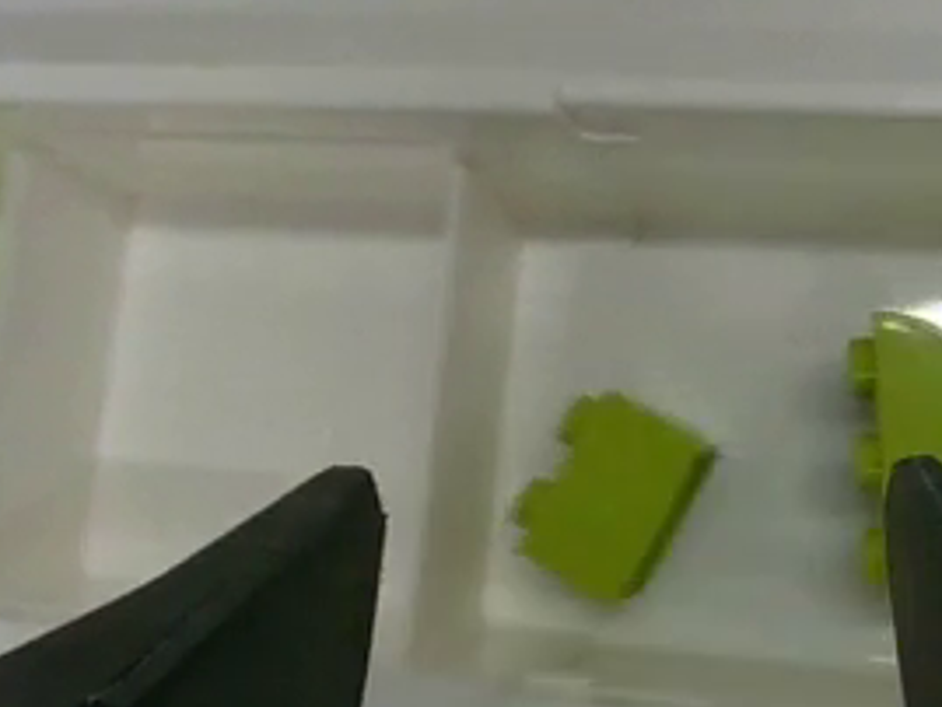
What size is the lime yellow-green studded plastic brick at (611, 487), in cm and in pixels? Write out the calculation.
True size ≈ 3.1 cm
Edge pixels: (561, 578), (653, 414)
Size in pixels = √((653 - 561)² + (578 - 414)²) = 188 px
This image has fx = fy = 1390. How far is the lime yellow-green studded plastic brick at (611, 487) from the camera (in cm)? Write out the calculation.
Distance from the camera = focal length × true size / size in pixels = 1390 × 3.1 / 188 = 22.9 cm
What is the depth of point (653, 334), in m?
0.265
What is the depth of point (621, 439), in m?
0.231
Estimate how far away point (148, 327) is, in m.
0.284
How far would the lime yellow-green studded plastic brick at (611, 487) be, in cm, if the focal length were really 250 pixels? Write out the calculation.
Distance from the camera = focal length × true size / size in pixels = 250 × 3.1 / 188 = 4.1 cm
